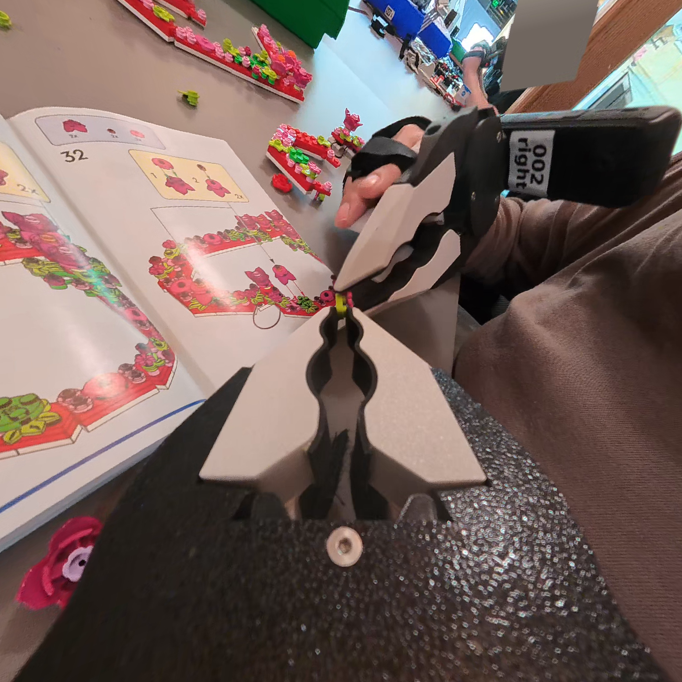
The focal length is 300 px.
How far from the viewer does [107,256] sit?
0.439 ft

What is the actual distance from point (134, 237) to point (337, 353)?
122 mm

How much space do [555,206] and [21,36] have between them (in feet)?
1.451

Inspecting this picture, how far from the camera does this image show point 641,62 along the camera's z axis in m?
3.698

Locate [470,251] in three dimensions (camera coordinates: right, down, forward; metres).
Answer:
(0.096, -0.066, 0.218)

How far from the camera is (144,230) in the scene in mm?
147

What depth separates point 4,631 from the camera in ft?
0.253

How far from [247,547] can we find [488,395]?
0.663ft

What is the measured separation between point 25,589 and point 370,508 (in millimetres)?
122

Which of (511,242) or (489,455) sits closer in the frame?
(489,455)

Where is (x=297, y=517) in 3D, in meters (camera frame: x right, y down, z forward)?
(-0.019, 0.078, 0.131)

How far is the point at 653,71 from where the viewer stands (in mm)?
3669

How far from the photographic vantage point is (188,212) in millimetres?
168

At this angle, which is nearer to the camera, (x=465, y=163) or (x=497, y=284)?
(x=465, y=163)

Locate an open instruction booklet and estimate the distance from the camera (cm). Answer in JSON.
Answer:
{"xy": [103, 255], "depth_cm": 13.3}

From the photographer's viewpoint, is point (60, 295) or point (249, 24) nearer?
point (60, 295)

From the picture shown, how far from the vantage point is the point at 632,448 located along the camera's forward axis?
148 mm

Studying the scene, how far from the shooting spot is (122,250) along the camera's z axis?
0.138 metres
